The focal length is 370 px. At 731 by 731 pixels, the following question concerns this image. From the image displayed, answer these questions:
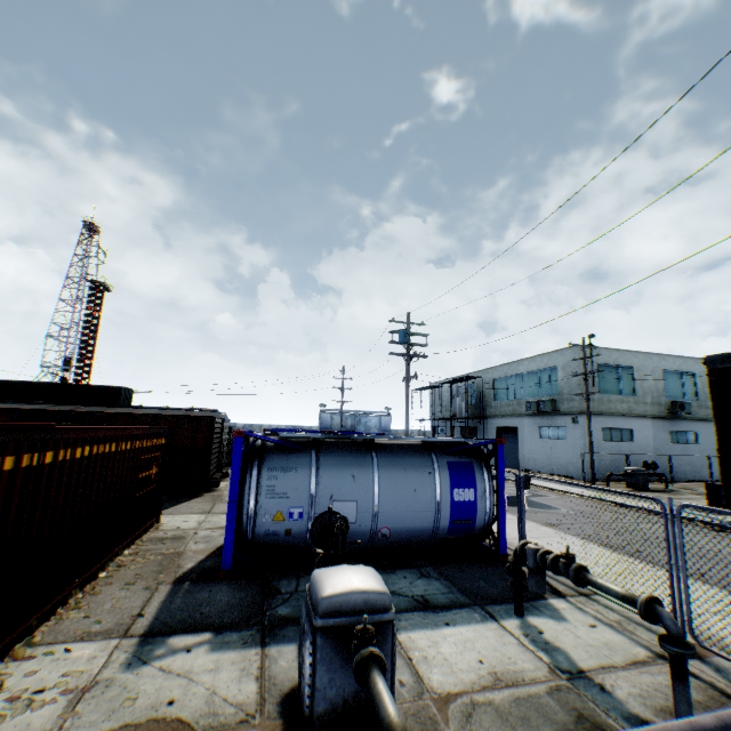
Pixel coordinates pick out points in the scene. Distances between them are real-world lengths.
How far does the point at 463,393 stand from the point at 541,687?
3427 centimetres

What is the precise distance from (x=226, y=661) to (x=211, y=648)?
43 cm

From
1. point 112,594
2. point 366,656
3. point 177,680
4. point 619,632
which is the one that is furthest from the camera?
point 112,594

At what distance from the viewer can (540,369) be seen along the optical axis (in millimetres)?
31141

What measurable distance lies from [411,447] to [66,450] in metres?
7.20

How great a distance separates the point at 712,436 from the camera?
29.7 metres

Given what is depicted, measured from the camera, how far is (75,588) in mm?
6527

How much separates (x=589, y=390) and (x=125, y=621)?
29628 mm

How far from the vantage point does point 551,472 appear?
29.2 m

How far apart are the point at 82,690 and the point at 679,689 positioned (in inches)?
265

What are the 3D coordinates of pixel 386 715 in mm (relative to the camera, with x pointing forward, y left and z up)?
(2807, -162, -2688)

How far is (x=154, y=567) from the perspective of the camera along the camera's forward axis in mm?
8039

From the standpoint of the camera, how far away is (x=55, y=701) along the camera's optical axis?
4.11 metres

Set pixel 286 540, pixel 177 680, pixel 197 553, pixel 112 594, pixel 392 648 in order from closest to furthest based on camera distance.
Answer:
pixel 392 648, pixel 177 680, pixel 112 594, pixel 286 540, pixel 197 553

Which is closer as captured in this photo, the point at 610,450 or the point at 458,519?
the point at 458,519

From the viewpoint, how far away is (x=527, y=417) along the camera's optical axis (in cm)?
3238

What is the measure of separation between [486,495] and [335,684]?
21.6 feet

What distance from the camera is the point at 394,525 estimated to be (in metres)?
8.86

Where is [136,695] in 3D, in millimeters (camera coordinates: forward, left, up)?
(4258, 2668, -3839)

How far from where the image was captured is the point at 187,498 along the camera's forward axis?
1550 centimetres

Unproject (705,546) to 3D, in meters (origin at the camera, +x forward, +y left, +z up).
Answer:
(11.88, -11.05, -5.89)

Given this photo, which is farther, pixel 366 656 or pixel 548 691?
pixel 548 691

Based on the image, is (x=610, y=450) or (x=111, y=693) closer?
(x=111, y=693)
